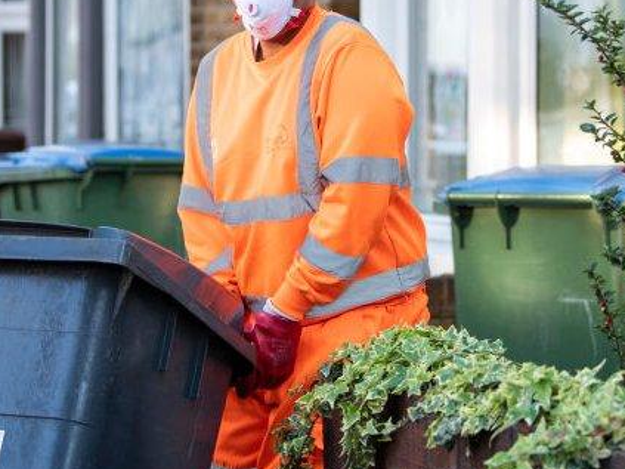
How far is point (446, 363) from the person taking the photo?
422 centimetres

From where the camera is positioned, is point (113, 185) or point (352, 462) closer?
point (352, 462)

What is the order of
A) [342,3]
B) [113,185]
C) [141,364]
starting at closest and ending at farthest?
1. [141,364]
2. [113,185]
3. [342,3]

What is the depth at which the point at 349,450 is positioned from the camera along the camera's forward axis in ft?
14.3

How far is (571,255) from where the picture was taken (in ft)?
20.8

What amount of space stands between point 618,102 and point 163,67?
5.69 metres

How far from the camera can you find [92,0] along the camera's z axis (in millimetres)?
14417

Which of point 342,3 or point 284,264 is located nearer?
point 284,264

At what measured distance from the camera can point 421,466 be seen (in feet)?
13.6

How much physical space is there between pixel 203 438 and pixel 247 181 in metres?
0.72

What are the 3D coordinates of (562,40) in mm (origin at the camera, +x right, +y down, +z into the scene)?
(1036, -803, 9092)

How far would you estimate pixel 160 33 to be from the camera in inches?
556

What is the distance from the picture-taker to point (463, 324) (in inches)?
262

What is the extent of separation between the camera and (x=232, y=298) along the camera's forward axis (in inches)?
179

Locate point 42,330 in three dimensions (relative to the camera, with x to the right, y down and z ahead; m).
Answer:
(-0.51, 0.18, 4.14)

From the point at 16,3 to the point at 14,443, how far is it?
1441 centimetres

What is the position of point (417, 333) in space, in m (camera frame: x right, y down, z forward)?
(0.22, 0.20, 4.54)

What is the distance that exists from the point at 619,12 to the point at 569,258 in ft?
9.37

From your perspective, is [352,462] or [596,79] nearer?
[352,462]

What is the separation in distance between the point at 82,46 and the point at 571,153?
19.9 feet

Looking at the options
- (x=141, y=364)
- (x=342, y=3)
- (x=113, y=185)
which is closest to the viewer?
(x=141, y=364)

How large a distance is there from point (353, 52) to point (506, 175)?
75.6 inches

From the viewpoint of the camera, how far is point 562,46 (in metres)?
9.10
